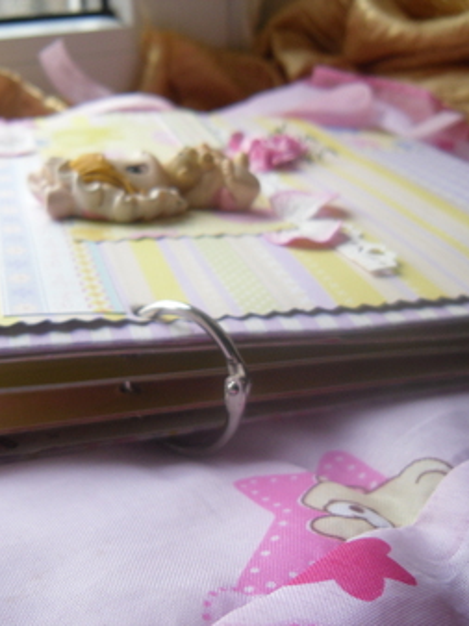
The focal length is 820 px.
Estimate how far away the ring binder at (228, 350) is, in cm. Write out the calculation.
Opposite edges: (172, 300), (209, 453)
Physical size ≈ 3.0 cm
Size in pixels = sqrt((209 - 172)^2 + (453 - 300)^2) = 157 px
Depth = focal length * physical size / size in pixels = 820 * 3.0 / 157 = 15.7 cm
